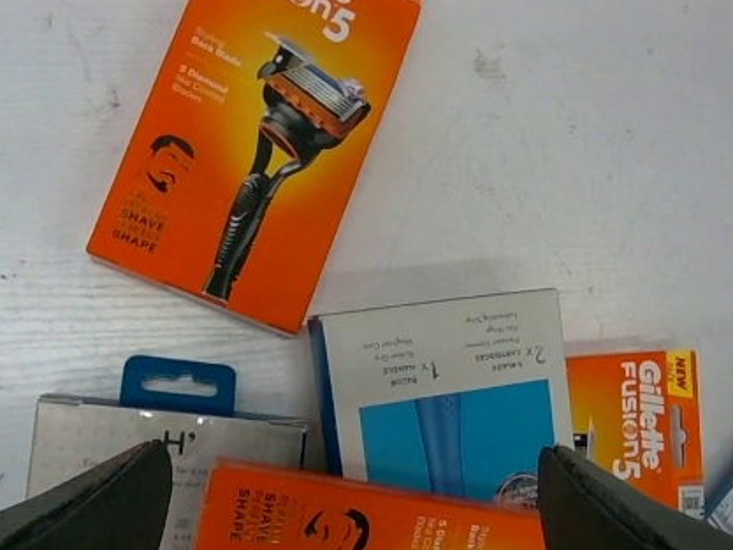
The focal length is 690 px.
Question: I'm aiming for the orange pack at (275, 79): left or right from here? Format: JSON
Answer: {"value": "left"}

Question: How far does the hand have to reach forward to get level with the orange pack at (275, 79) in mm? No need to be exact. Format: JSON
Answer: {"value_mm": 225}

